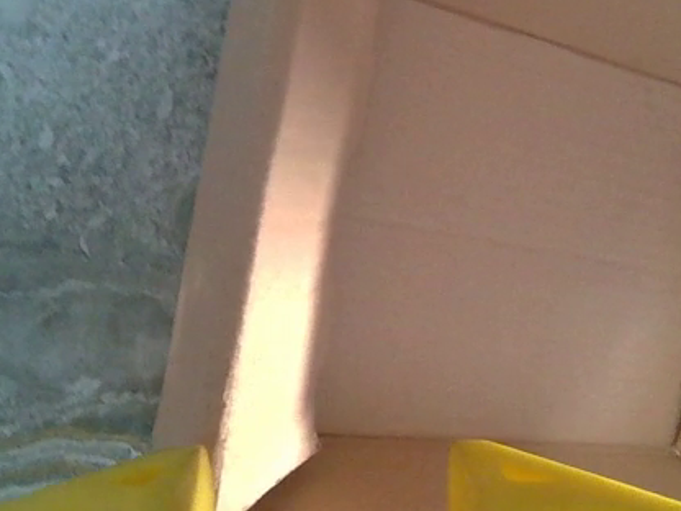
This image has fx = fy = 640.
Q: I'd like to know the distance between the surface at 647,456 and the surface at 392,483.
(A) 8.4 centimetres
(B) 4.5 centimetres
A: A
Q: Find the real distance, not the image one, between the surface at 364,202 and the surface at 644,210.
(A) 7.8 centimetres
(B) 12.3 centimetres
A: A
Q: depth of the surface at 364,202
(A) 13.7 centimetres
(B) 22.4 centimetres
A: A
